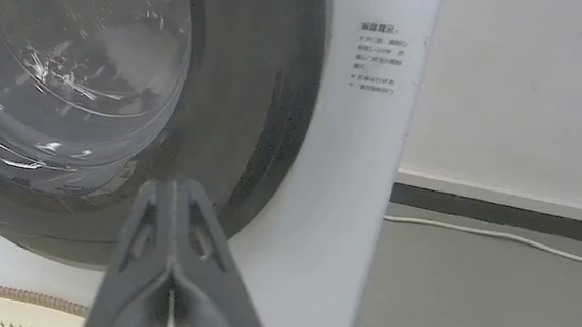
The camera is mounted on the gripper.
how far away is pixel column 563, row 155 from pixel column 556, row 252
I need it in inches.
They're about 6.7 in apart.
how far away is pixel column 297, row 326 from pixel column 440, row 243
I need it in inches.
They're about 20.9 in apart.
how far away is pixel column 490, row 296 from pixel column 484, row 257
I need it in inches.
They're about 3.8 in apart.
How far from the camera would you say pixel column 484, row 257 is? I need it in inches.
It's 37.4 in away.
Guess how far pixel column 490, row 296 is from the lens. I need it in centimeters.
About 86.7 cm from the camera.
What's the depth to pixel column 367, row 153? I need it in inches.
Estimated at 15.2 in.
